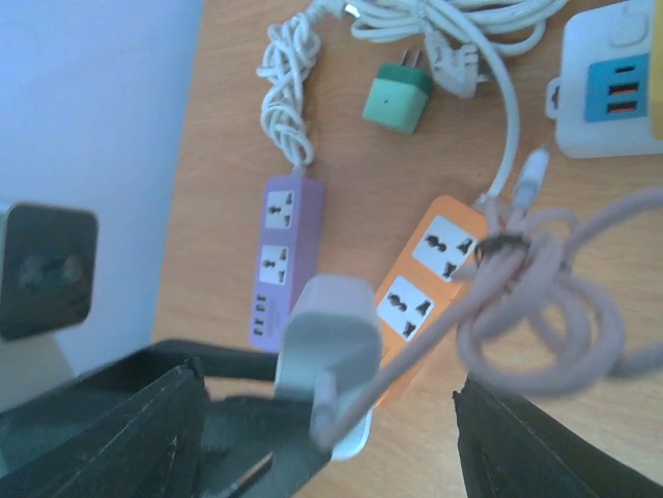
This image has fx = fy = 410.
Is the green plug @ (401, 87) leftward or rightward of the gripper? right
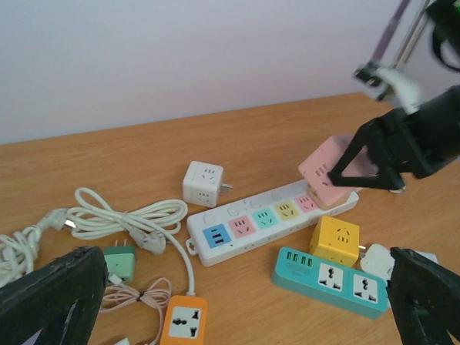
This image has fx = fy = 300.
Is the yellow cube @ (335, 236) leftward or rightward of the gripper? right
